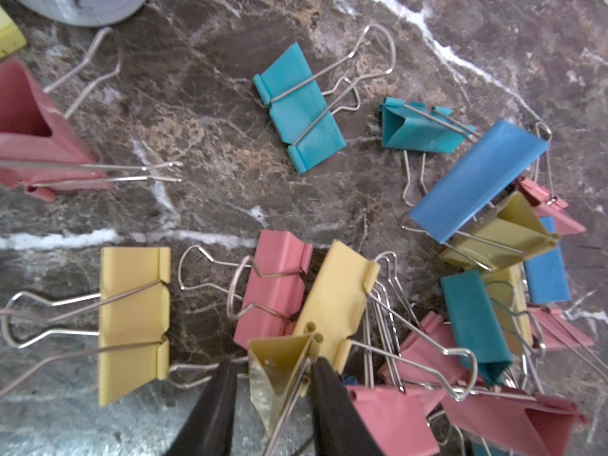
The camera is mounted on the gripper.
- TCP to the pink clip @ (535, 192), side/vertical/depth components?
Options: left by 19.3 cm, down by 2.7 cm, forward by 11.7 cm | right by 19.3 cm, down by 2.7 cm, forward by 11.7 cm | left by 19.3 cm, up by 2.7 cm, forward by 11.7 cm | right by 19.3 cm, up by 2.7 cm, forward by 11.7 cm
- right by 19.3 cm, up by 2.7 cm, forward by 11.7 cm
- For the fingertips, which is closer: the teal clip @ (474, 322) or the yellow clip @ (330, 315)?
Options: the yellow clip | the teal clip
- the yellow clip
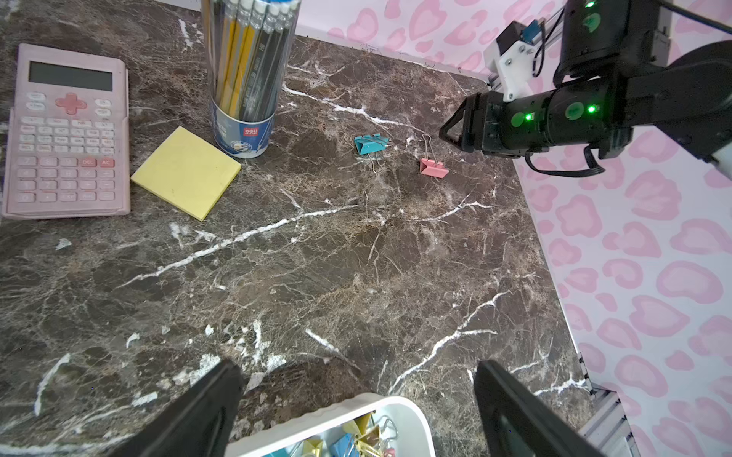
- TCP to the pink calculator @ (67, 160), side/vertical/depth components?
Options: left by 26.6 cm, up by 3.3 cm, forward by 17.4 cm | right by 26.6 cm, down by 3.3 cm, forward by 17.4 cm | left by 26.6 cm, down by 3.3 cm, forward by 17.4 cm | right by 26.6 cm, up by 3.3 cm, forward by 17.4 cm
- left by 26.6 cm, up by 3.3 cm, forward by 17.4 cm
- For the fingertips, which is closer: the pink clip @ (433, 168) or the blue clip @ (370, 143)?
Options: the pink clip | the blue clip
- the blue clip
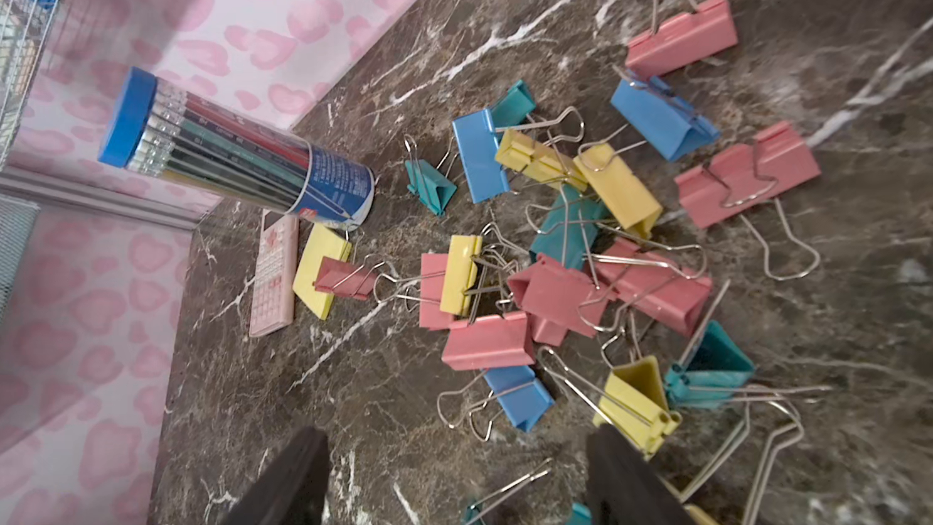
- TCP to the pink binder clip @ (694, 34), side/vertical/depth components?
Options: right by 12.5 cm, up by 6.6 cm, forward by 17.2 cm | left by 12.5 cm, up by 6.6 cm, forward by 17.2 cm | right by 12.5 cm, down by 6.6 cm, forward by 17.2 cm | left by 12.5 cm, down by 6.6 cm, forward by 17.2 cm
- right by 12.5 cm, up by 6.6 cm, forward by 17.2 cm
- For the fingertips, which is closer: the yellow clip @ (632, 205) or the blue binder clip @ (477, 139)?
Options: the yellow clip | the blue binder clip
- the yellow clip
